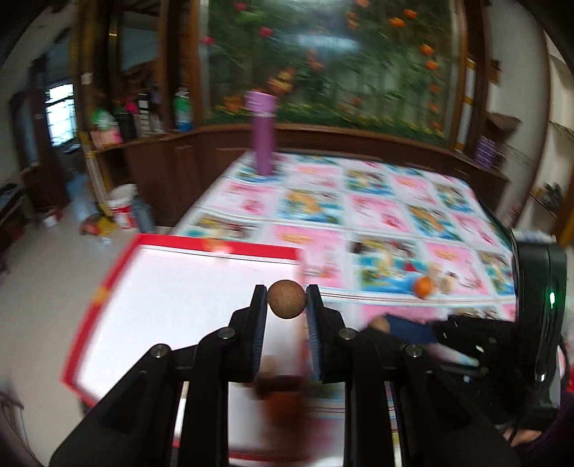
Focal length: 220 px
What distance is the brown ball fruit seen at (287, 299) from the camera at, in inches? Leave out the unit. -> 4.2
Work out how far the red box seen at (215, 248) is from the camera's viewpoint. (Unit: inches) Leave out the unit. -> 11.8
am i right that point (313, 415) is further from camera than point (207, 320)
Return a boolean. -> False
How far away from the viewer does point (179, 80) sit, in inches? Leave out the unit. -> 45.7
Find the distance between point (119, 111) and the camera. (Unit: inches) Leave out the unit. -> 49.4
What's the camera depth reading for point (462, 293), in inches? Leave out the unit. -> 10.4
Estimate the distance that separates the brown ball fruit seen at (287, 299) and the red box seen at (215, 248). (Unit: inches) Leave out the unit. -> 8.5
